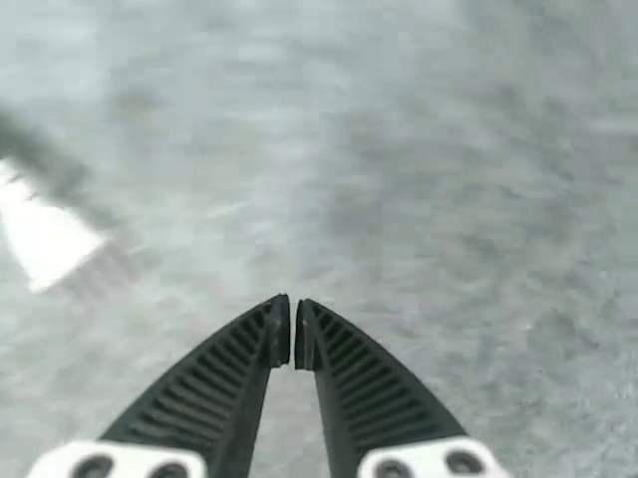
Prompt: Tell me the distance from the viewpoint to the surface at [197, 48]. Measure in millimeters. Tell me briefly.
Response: In this image, the depth of the surface at [197, 48] is roughly 127 millimeters.

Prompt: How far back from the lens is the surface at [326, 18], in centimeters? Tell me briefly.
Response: In this image, the depth of the surface at [326, 18] is roughly 12.5 centimeters.

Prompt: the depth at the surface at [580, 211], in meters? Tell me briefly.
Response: The distance between the lens and the surface at [580, 211] is 0.145 meters.

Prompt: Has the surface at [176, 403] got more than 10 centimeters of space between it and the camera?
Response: No

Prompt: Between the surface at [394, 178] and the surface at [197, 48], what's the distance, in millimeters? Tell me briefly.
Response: Measured point to point, the surface at [394, 178] and the surface at [197, 48] are 68 millimeters apart.

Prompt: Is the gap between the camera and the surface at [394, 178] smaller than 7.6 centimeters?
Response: No

